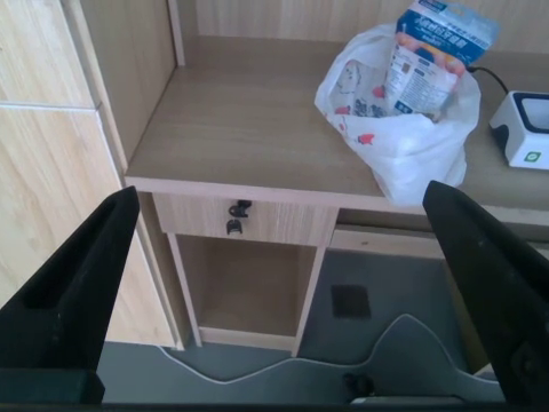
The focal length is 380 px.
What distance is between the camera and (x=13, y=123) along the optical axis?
18.40 inches

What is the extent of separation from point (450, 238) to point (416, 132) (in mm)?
398

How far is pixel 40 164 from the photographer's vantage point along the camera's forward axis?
1.693 ft

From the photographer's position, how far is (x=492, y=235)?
104 millimetres

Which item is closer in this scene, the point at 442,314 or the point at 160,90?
the point at 160,90

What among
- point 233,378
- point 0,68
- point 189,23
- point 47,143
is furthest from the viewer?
point 233,378

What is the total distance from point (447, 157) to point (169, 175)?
384 mm

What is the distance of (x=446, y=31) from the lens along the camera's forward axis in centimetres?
58.5

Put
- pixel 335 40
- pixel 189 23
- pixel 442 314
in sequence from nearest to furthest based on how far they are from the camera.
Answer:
1. pixel 189 23
2. pixel 335 40
3. pixel 442 314

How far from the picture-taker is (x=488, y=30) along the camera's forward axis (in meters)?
0.559

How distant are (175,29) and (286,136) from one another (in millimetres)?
305

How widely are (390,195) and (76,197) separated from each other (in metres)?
0.468

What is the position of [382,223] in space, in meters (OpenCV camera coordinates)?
(0.175, 0.030, 0.632)

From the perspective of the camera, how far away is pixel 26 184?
547 mm

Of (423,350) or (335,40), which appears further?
(423,350)

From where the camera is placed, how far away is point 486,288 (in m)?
0.100

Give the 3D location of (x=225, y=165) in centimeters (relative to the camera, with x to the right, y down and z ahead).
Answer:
(-7.4, -6.0, 56.3)

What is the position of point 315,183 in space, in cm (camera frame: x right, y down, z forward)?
(5.7, -3.1, 55.2)

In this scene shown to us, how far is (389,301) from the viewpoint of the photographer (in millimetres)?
1159

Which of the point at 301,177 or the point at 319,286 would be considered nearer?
the point at 301,177

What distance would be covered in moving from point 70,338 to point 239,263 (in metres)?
1.020

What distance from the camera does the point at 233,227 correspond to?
591mm

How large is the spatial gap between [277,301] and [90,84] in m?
0.752
